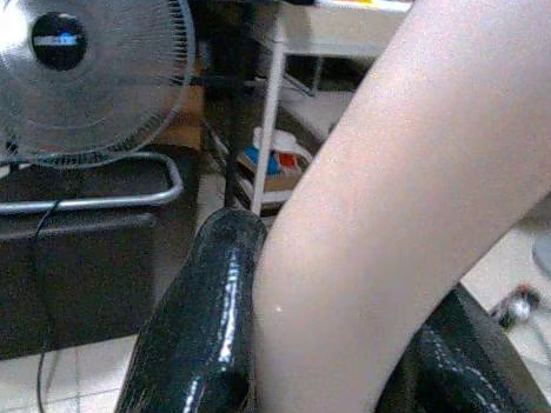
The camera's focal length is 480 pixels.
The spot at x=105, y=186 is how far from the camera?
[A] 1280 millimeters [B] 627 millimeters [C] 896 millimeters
[C] 896 millimeters
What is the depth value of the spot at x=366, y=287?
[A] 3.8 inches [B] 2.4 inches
[B] 2.4 inches
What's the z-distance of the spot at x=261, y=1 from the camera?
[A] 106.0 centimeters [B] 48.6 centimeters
[A] 106.0 centimeters
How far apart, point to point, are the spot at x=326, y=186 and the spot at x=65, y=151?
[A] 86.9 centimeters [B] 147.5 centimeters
[A] 86.9 centimeters
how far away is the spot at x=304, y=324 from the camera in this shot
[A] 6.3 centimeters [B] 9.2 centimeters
[A] 6.3 centimeters
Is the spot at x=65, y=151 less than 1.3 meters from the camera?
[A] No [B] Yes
[B] Yes
